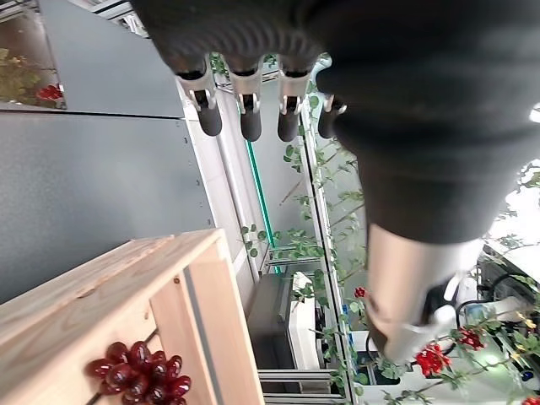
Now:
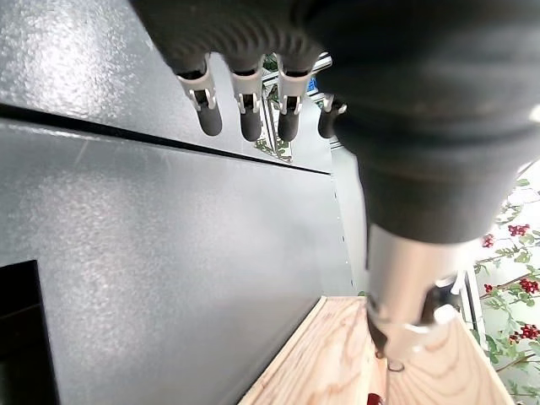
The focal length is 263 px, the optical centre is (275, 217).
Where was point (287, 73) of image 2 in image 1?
on the gripper
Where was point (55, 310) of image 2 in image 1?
out of view
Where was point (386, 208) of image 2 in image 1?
on the gripper
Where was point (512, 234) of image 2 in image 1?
hidden
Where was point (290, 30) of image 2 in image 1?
on the gripper
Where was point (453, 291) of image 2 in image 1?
on the gripper
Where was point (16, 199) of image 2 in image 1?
out of view
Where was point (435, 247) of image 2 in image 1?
on the gripper
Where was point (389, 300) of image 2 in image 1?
on the gripper
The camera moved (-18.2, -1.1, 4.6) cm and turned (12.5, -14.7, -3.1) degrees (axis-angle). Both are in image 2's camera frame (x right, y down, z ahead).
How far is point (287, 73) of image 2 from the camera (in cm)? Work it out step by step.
In image 1: it moves with the camera, so can't triangulate
Depth ≈ 12.6 cm
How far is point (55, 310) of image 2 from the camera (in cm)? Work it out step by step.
In image 1: out of view, so can't triangulate
Depth ≈ 10.7 cm
